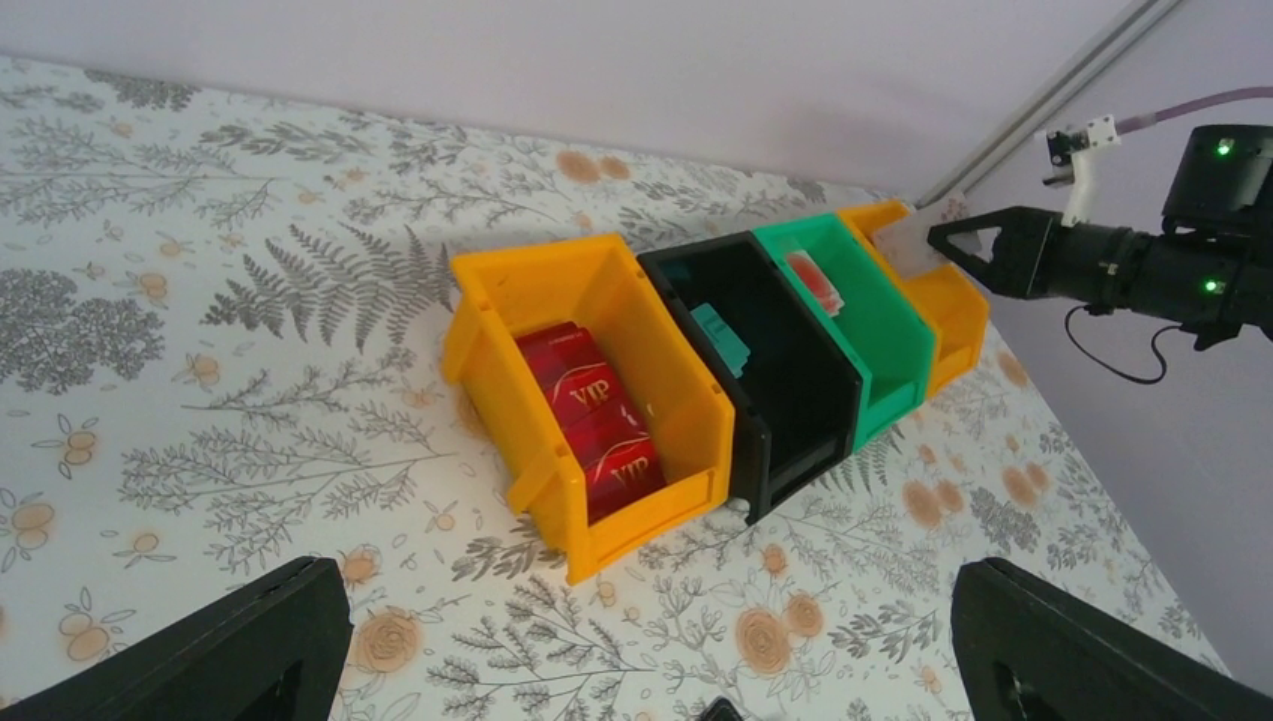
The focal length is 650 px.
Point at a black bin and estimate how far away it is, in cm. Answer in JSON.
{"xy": [793, 391], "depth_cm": 49.5}
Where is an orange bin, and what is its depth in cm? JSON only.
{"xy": [536, 286], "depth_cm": 40.4}
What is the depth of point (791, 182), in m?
0.735
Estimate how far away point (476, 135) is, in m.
0.535
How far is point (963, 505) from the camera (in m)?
0.558
